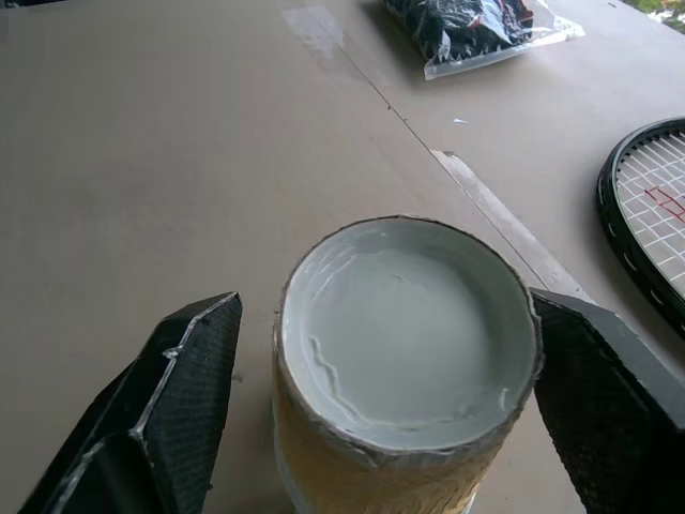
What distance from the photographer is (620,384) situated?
63 mm

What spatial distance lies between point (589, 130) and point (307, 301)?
394mm

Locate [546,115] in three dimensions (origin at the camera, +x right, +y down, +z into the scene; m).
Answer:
(0.194, -0.131, 0.390)

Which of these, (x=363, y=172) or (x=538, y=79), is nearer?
(x=363, y=172)

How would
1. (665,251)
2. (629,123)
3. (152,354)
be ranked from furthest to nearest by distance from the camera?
(629,123) → (665,251) → (152,354)

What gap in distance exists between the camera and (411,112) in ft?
1.252

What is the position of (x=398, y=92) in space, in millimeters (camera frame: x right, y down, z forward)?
(58, -155, 400)

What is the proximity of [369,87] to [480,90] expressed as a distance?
0.109 metres

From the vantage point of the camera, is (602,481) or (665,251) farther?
(665,251)

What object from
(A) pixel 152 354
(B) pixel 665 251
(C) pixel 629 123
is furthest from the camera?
(C) pixel 629 123

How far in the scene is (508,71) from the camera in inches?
17.10

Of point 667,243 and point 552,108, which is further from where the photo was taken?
point 552,108

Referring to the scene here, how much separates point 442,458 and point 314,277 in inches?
1.58

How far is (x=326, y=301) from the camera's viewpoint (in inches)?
3.31

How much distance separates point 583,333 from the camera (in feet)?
0.235

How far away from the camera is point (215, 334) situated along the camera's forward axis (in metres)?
0.084

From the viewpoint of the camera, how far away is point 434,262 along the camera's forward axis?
89 mm

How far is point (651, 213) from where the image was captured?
12.25 inches

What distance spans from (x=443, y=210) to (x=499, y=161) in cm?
8.0

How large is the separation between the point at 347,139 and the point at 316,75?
0.344 ft

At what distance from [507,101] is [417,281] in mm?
380

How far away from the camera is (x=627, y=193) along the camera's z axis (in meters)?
0.323

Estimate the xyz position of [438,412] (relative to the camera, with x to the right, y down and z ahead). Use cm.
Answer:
(1.6, 2.6, 6.9)
